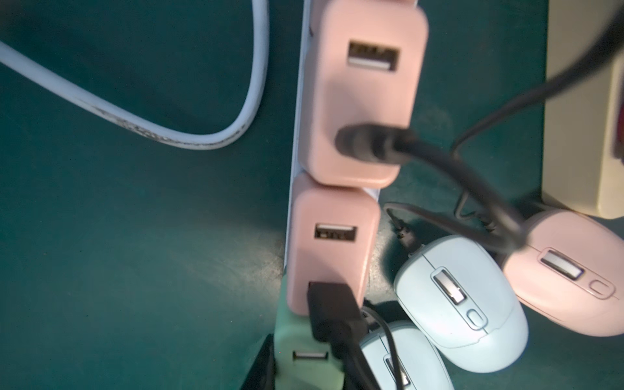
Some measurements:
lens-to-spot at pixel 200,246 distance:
6 inches
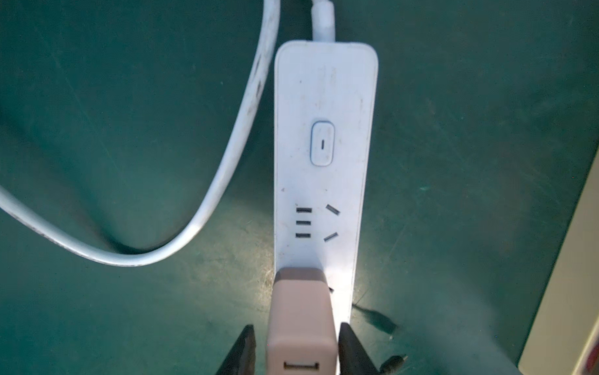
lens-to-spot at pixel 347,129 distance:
4 inches
